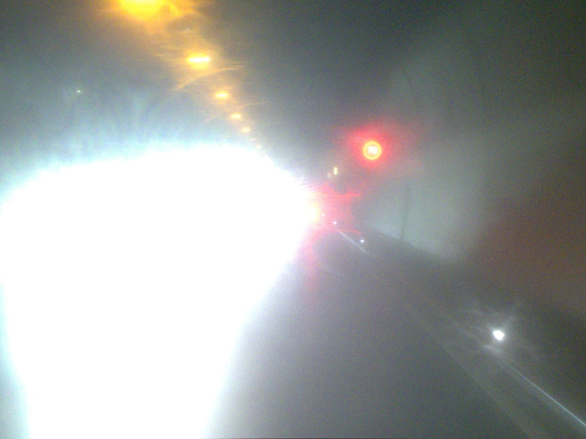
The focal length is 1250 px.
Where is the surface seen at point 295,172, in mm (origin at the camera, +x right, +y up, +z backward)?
(78, 1293, -34872)

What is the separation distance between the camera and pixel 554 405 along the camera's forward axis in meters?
8.29

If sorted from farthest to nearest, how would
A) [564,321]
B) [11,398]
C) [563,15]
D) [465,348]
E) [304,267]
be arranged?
[304,267] > [563,15] > [564,321] > [465,348] > [11,398]

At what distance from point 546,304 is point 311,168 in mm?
20073

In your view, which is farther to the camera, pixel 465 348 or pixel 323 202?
pixel 323 202

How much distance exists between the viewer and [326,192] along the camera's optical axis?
34894 millimetres

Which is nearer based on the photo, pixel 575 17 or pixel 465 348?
pixel 465 348

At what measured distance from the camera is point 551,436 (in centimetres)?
796

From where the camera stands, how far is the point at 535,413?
8.39m

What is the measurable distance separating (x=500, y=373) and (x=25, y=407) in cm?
389

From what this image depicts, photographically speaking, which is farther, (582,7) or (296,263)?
(296,263)

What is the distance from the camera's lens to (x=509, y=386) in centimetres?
994

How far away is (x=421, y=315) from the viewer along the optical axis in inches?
618

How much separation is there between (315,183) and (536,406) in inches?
1038

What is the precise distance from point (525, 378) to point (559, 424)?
1.99 m

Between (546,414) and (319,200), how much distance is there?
2651cm

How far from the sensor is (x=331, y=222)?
3483 centimetres

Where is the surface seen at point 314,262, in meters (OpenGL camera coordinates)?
(0.60, -1.18, -34.93)

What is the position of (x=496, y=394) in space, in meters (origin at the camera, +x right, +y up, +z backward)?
(1.53, -1.31, -9.43)

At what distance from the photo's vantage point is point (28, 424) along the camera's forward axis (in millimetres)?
8397

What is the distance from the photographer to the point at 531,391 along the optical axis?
948 cm

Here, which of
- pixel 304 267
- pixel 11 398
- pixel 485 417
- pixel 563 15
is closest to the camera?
pixel 485 417

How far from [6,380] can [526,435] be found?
352 centimetres
